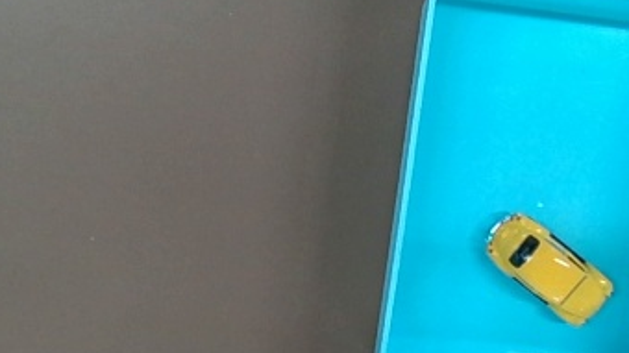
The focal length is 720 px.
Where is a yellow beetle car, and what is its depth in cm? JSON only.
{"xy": [528, 254], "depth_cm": 53.4}
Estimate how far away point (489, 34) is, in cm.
52.8
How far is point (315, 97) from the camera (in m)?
0.534
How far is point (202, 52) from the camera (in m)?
0.526
